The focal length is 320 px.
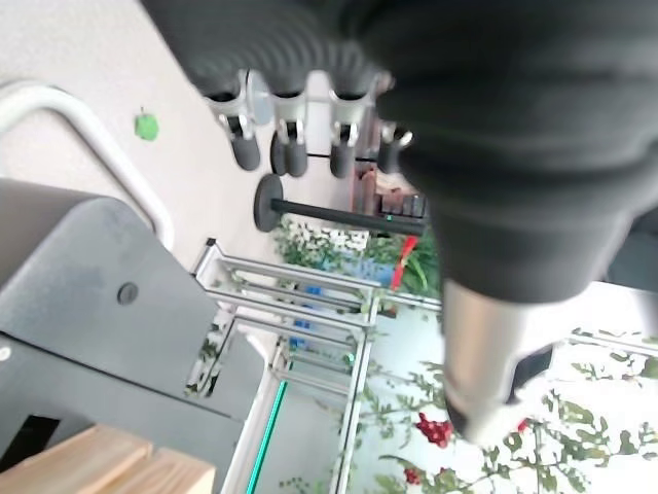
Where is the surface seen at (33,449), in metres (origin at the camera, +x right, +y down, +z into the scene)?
(-0.231, 0.141, 0.241)

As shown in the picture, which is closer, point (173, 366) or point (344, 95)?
point (344, 95)

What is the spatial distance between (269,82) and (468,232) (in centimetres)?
7.6

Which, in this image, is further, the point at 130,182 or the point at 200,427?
the point at 130,182

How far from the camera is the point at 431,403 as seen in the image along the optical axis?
37.06 inches

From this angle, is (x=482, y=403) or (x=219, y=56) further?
(x=482, y=403)

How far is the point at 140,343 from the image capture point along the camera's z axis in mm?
334

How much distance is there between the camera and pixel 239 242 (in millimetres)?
1427

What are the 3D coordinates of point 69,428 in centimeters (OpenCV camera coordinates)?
(-22.3, 13.8, 26.8)

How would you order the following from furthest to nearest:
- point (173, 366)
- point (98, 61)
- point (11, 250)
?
point (98, 61) → point (173, 366) → point (11, 250)

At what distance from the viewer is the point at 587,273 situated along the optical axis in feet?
0.231

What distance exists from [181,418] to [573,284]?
49.4cm

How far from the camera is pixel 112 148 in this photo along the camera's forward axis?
2.282 feet

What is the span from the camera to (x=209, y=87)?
0.330 ft

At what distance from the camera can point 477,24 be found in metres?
0.049

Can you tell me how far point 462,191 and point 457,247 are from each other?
0.052ft

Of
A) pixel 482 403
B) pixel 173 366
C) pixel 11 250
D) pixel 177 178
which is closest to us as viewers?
pixel 482 403

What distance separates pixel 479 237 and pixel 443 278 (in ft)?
0.070

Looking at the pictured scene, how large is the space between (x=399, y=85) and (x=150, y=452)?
1.079ft

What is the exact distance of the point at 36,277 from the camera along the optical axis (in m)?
0.222

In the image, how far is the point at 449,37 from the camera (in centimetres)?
5.2

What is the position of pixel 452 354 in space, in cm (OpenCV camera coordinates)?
(3.7, 2.9, 10.2)

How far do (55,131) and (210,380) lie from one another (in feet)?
1.804
